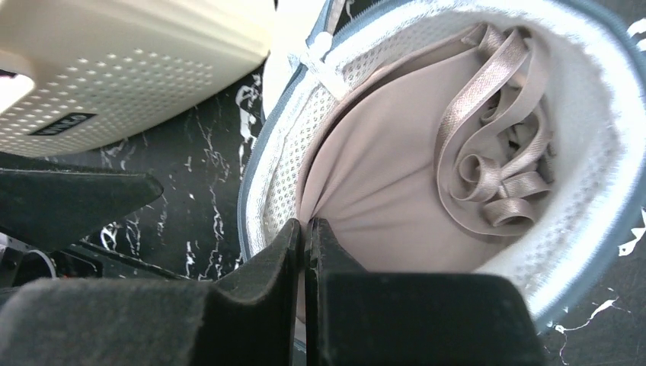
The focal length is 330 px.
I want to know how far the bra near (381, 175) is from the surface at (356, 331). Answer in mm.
122 mm
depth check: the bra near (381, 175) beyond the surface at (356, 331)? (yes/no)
yes
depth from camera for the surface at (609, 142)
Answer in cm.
12 cm
